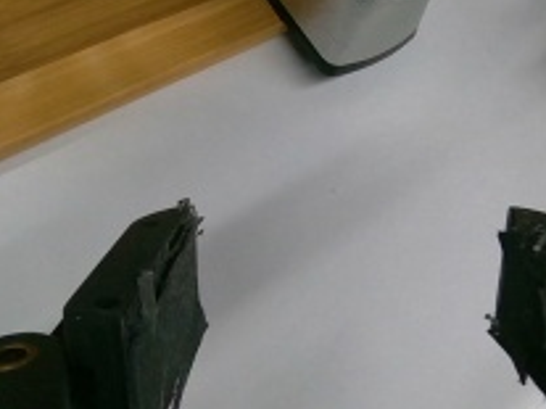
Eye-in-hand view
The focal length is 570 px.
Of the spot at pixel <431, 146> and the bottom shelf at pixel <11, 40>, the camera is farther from the spot at pixel <431, 146>.
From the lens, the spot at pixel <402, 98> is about 24 centimetres away.
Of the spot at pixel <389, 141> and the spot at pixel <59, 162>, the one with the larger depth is the spot at pixel <389, 141>.
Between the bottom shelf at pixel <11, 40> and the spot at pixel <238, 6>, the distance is 8 centimetres.
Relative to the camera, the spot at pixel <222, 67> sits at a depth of 22 centimetres.
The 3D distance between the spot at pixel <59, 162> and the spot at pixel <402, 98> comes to 14 centimetres.
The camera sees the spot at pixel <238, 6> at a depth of 22 centimetres.
